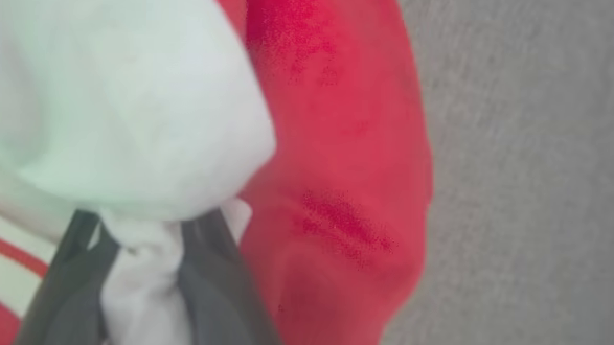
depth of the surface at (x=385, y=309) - 14.5 cm
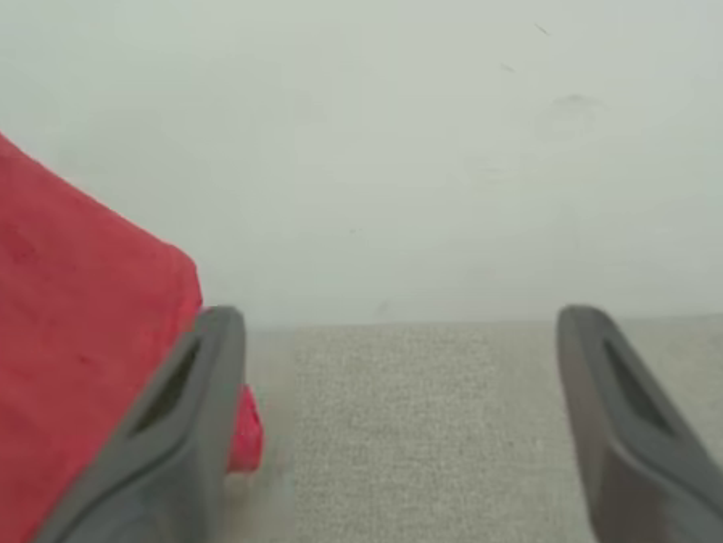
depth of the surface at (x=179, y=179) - 58.8 cm
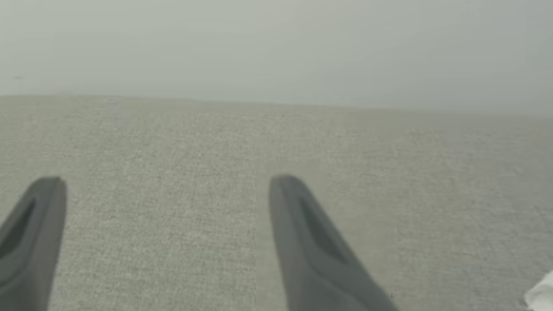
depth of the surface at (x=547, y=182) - 34.5 cm
